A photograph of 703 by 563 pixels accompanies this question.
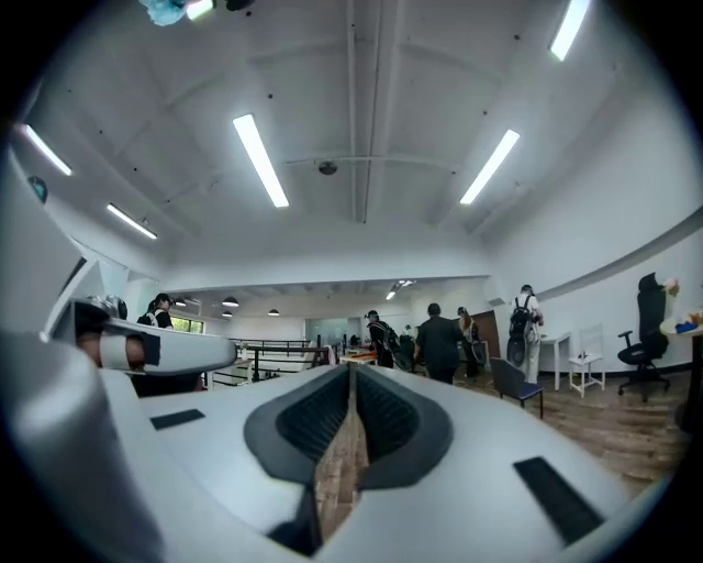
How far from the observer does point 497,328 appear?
3142 mm

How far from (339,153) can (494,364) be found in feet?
10.782

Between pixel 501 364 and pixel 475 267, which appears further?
pixel 475 267

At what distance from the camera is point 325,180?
2.559m

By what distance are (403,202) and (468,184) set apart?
4.158 ft

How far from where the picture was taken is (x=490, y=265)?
316.7cm

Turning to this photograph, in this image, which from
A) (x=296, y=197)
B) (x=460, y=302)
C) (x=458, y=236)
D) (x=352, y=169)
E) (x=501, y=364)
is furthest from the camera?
(x=460, y=302)

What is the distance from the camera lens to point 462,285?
4.477m

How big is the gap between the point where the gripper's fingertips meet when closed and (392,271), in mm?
3070

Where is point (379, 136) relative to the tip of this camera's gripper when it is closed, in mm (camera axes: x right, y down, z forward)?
(319, -1904, 1584)

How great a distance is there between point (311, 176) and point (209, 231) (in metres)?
3.182

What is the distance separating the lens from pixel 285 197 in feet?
6.278

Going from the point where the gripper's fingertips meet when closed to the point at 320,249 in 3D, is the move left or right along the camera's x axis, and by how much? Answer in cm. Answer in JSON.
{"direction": "left", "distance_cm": 68.0}

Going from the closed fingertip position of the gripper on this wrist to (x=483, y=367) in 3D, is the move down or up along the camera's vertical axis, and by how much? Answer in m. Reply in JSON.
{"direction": "down", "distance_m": 2.067}

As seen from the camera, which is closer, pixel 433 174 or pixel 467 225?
pixel 433 174

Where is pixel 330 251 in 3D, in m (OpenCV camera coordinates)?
(-0.486, -0.618, 3.188)

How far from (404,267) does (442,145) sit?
2145 millimetres

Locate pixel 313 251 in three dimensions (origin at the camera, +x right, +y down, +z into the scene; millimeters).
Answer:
(-815, -622, 3182)

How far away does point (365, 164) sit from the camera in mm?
2138

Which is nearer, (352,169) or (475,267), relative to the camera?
(352,169)

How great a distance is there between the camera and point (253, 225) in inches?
132.17

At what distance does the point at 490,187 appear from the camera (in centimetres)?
231.9

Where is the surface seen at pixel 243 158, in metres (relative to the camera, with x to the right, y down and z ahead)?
(-1.758, -1.953, 1.954)

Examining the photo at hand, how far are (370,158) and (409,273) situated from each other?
81.81 inches

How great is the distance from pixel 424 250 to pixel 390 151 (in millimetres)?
1977

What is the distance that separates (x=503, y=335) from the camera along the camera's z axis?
2816mm

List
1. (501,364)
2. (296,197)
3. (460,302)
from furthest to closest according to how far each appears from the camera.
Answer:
(460,302), (296,197), (501,364)
